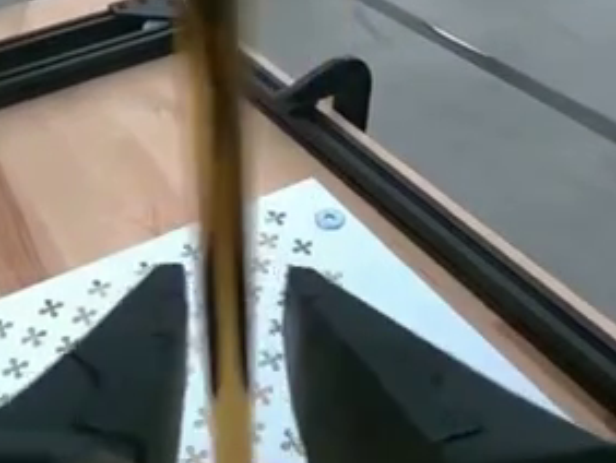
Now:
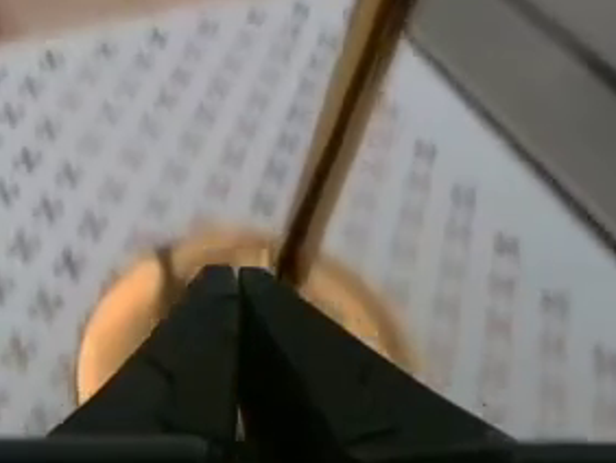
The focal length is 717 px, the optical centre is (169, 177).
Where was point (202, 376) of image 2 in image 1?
on the gripper
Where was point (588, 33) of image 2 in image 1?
out of view
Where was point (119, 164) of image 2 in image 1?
hidden
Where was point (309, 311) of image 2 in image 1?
on the gripper
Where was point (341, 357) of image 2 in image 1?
on the gripper
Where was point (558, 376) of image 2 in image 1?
out of view
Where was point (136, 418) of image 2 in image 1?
on the gripper
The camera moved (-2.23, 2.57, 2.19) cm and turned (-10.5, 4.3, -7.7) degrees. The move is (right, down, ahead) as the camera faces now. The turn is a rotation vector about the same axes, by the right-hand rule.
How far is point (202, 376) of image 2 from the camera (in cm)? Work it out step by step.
Match in image 1: it moves with the camera, so can't triangulate
Estimated depth ≈ 6.9 cm
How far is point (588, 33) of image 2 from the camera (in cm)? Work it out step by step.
Match in image 1: out of view, so can't triangulate
Estimated depth ≈ 192.8 cm
